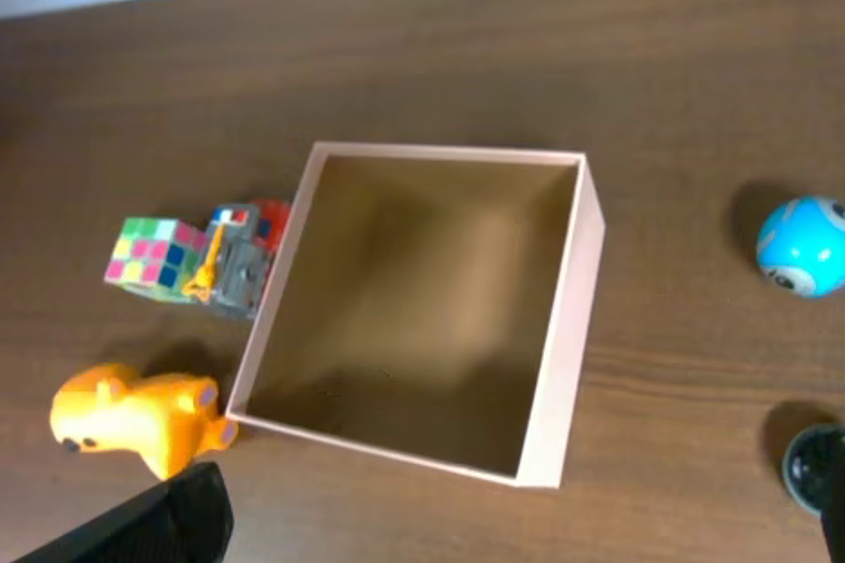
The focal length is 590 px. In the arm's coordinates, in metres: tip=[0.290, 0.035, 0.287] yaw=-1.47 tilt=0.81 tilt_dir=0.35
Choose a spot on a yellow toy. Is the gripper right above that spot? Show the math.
Yellow toy: at (120, 410)
Where the gripper would land: (630, 498)
Offset right in the image ≈ -0.351 m
Offset up in the image ≈ 0.054 m
Image right, in the arm's axes = (cos(yaw), sin(yaw)) = (cos(-1.47), sin(-1.47)) = (0.101, -0.995)
Image up, in the arm's axes = (-sin(yaw), cos(yaw)) = (0.995, 0.101)
Move = offset right × image right + offset up × image up = -0.351 × (0.101, -0.995) + 0.054 × (0.995, 0.101) = (0.018, 0.355) m
Goal = tip + move = (0.290, 0.035) + (0.018, 0.355) = (0.308, 0.390) m
Length of the move = √(0.018² + 0.355²) = 0.355 m
Lined up (within 0.02 m)? 0.355 ≥ 0.02, so no
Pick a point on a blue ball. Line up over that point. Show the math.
Blue ball: at (813, 235)
Where the gripper would land: (630, 498)
Offset right in the image ≈ 0.116 m
Offset up in the image ≈ 0.141 m
Image right, in the arm's axes = (cos(yaw), sin(yaw)) = (cos(-1.47), sin(-1.47)) = (0.101, -0.995)
Image up, in the arm's axes = (-sin(yaw), cos(yaw)) = (0.995, 0.101)
Move = offset right × image right + offset up × image up = 0.116 × (0.101, -0.995) + 0.141 × (0.995, 0.101) = (0.152, -0.101) m
Goal = tip + move = (0.290, 0.035) + (0.152, -0.101) = (0.442, -0.066) m
Length of the move = √(0.152² + (-0.101)²) = 0.182 m
Lined up already (within 0.02 m)? 0.182 ≥ 0.02, so no
